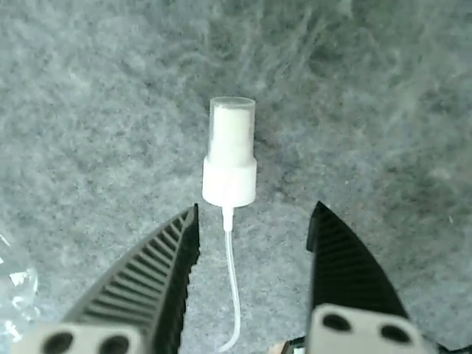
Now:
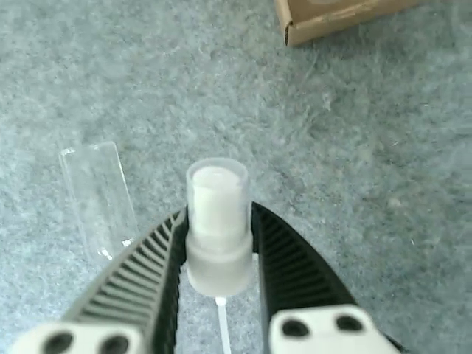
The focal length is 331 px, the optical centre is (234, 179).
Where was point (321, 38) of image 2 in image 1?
out of view
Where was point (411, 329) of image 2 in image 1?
[430, 312]
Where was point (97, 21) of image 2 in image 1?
out of view
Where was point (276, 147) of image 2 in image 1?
[251, 96]
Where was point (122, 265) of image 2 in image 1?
on the gripper
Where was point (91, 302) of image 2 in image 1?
on the gripper
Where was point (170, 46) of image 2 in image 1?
out of view
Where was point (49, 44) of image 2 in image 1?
out of view
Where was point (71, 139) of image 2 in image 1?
out of view
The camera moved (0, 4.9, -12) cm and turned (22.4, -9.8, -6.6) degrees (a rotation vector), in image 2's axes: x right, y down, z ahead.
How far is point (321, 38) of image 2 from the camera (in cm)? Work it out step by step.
Same point in image 1: out of view, so can't triangulate
Depth ≈ 26.0 cm
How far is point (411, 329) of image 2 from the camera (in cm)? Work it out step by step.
Same point in image 1: (430, 312)
Lens distortion: small
With the camera's turn undone = (430, 312) rotated by (-22.4, 9.8, 6.6) degrees = (572, 587)
Parallax in y = 587 - 329 = 258 px
Pixels from centre = 587 - 179 = 408 px
Depth = (focal length · move down - pixels from centre · move ahead) / parallax = (331 · 4.9 - 408 · (-12)) / 258 = (1621.9 - (-4896)) / 258 = 6517.9 / 258 = 25.3 cm
